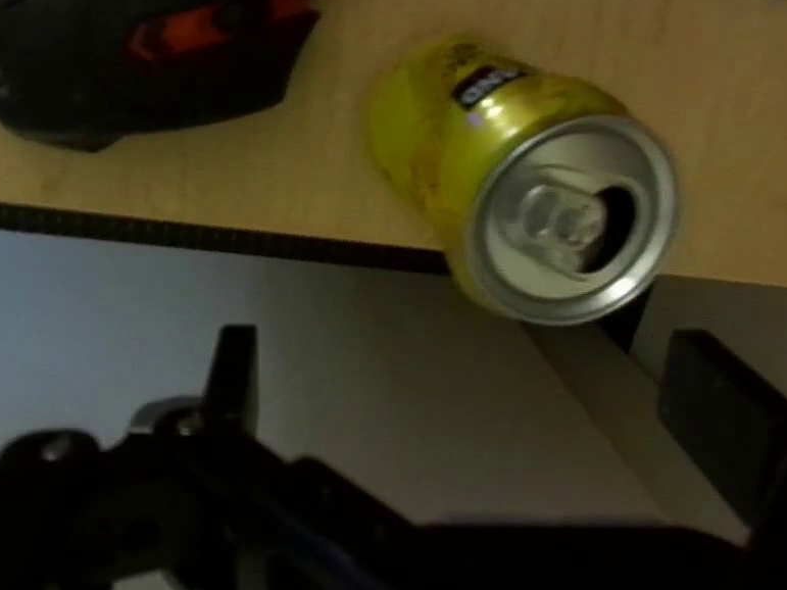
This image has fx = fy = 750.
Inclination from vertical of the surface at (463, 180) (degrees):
8
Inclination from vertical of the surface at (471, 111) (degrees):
7
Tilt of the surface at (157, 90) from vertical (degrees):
74
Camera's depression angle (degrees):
60
